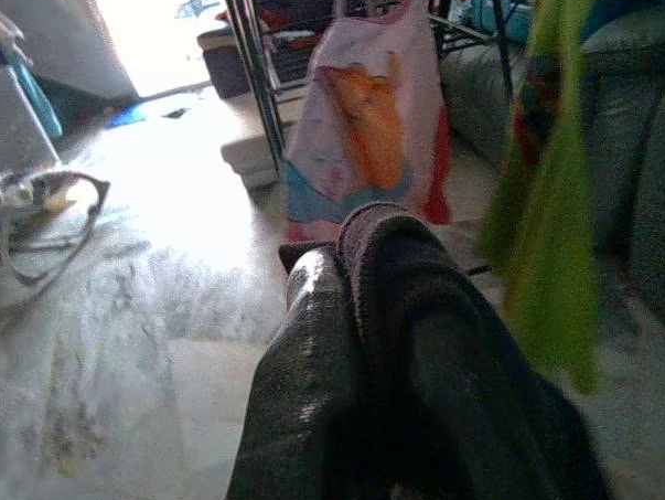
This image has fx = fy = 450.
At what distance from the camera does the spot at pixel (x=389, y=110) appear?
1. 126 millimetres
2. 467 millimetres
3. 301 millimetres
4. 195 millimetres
2. 467 millimetres
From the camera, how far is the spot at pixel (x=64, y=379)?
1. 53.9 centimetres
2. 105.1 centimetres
2. 105.1 centimetres
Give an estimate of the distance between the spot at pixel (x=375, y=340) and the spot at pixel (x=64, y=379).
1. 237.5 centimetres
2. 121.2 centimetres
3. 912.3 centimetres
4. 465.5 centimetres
2. 121.2 centimetres
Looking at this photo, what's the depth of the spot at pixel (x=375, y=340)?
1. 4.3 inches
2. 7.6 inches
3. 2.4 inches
3. 2.4 inches
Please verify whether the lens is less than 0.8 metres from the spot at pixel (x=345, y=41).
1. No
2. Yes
2. Yes
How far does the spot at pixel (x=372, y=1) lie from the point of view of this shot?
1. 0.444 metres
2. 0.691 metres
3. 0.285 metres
1. 0.444 metres
